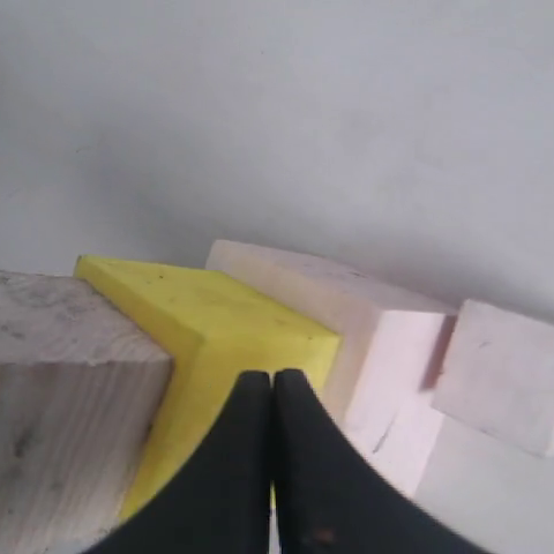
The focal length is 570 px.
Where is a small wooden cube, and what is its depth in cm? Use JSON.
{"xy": [31, 387], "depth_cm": 10.9}
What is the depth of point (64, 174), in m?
0.461
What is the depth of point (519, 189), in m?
0.221
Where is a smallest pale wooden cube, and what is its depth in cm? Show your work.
Location: (518, 380)
Opposite edges: (501, 438), (538, 320)
Apparent size = √((538 − 501)² + (438 − 320)²) = 124 px
Actual size ≈ 3.8 cm
Distance from the camera = focal length × actual size / apparent size = 570 × 3.8 / 124 = 17.5 cm
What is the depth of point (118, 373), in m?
0.122
